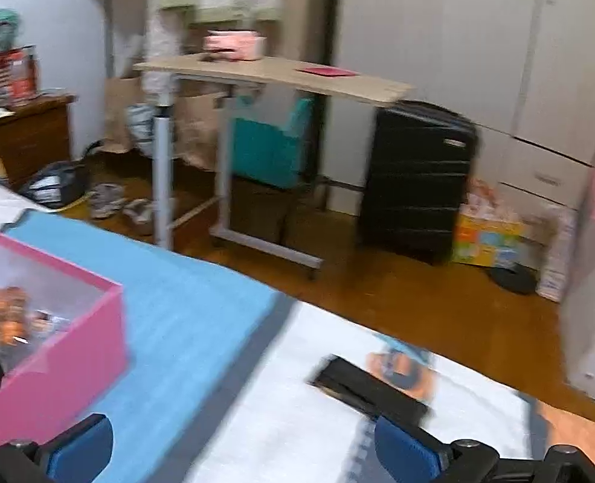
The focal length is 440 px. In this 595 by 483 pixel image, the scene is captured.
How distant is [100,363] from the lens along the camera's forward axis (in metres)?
0.386

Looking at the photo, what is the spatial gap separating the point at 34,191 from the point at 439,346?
125.4cm

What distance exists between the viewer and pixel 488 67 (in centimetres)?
146.3

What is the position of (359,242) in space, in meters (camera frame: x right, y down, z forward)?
(0.234, 0.000, 1.707)

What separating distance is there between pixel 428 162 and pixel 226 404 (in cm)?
123.9

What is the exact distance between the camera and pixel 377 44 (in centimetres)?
153.9

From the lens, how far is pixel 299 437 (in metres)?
0.398

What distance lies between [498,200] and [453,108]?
0.386m

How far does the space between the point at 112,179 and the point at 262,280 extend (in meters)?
0.926

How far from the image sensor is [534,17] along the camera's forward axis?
4.325 feet

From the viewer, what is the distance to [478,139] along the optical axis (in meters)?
1.397

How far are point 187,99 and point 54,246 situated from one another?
3.509ft

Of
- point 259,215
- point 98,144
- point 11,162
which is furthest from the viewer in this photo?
point 98,144

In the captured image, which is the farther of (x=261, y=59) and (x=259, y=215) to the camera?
(x=259, y=215)

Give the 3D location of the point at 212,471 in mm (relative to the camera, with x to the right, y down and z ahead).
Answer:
(-71, 197, 350)

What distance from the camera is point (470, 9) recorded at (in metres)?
1.387

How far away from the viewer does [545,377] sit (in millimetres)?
1185

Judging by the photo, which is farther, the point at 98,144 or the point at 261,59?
the point at 98,144

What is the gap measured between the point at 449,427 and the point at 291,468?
0.588ft

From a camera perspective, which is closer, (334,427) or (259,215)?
(334,427)

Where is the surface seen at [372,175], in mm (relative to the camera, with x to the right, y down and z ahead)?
(262, -234, 1562)

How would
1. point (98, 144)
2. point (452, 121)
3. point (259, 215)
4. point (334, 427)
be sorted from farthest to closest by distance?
point (98, 144) > point (259, 215) > point (452, 121) > point (334, 427)

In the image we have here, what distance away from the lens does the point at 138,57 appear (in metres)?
1.789
